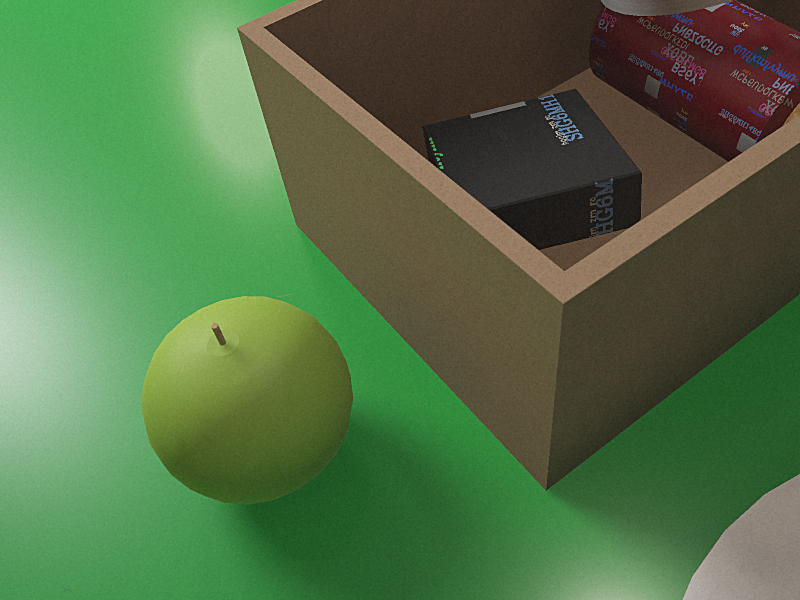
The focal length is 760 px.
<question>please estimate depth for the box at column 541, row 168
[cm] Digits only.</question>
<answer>31.8</answer>
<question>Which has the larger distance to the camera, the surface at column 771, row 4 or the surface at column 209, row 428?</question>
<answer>surface at column 771, row 4</answer>
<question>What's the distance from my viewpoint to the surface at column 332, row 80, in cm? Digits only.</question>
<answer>36.2</answer>
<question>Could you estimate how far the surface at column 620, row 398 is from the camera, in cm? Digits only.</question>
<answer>29.1</answer>
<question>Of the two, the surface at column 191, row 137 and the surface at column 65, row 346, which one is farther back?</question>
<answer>surface at column 191, row 137</answer>
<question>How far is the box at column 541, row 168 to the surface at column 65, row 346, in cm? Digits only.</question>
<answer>24.8</answer>
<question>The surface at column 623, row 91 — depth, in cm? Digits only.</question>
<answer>40.4</answer>
